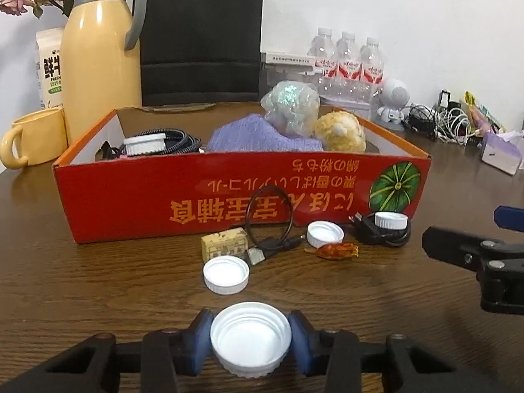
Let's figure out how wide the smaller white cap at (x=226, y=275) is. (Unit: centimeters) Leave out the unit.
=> 3.0
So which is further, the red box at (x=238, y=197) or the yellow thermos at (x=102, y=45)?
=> yellow thermos
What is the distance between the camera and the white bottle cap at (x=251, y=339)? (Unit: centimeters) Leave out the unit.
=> 13.7
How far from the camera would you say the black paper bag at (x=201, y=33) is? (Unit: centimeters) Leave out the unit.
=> 48.0
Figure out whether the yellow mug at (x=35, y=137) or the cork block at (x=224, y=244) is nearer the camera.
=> cork block
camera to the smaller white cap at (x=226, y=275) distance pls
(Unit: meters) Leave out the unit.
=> 0.198
